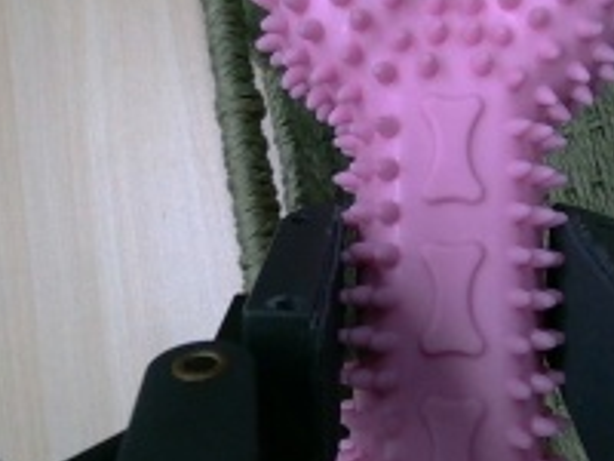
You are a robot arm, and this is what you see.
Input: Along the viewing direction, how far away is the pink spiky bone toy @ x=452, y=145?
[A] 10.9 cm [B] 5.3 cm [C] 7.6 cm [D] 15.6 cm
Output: C
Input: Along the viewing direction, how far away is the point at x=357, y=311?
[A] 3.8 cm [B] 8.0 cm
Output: B
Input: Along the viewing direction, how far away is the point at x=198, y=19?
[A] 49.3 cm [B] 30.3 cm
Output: B
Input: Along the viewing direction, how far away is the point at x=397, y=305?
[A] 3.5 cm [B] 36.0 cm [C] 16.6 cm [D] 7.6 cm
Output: D
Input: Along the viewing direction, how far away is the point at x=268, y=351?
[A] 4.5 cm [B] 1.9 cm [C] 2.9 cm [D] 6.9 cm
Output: D
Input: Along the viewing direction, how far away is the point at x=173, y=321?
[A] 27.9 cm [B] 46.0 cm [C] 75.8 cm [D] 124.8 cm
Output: A
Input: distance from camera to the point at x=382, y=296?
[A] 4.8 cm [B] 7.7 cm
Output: B
